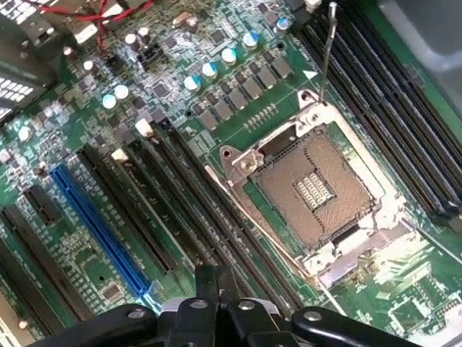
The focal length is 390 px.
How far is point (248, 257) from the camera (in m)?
0.23
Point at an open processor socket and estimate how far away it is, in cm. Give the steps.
Location: (318, 188)
Edges: (271, 133), (361, 256)
Size in pixels = √((361 - 271)² + (256 - 133)²) = 152 px
True size ≈ 8.6 cm
Depth = focal length · true size / size in pixels = 390 · 8.6 / 152 = 22.1 cm
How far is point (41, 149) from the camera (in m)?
0.24
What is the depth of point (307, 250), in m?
0.22
